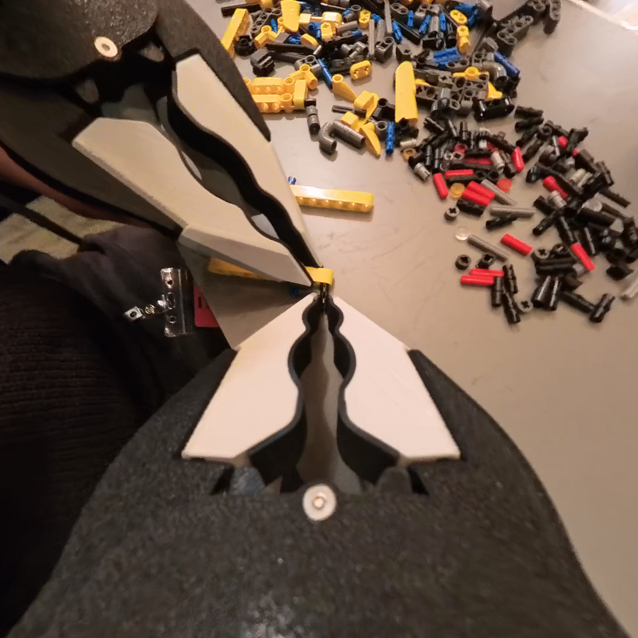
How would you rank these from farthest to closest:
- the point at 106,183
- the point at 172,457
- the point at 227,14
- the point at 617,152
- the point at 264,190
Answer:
the point at 227,14 > the point at 617,152 > the point at 264,190 > the point at 106,183 > the point at 172,457

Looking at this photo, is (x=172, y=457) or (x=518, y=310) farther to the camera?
(x=518, y=310)

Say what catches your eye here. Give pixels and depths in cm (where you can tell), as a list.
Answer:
- small black pin (323,290)
- grey table (466,387)
- yellow holed beam (337,199): 16.7 cm

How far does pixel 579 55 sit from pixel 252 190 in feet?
0.837

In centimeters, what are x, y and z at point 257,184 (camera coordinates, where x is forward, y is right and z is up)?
(12.9, -2.7, 6.0)

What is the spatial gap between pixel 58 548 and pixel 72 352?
0.100 meters

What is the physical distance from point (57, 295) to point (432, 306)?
0.236 metres

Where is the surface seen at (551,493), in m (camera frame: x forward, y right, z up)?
(0.119, 0.100, -0.074)

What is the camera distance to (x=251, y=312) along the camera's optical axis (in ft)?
0.518

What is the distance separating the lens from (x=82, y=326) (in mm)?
189

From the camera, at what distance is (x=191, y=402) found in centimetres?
7.7

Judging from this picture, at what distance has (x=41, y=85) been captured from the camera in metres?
0.092

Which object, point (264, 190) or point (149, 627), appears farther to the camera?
point (264, 190)

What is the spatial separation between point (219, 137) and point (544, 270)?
16.6 cm

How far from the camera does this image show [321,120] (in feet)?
0.649

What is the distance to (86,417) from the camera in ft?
0.543

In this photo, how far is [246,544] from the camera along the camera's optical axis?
0.153ft

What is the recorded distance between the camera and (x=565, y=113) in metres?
0.181
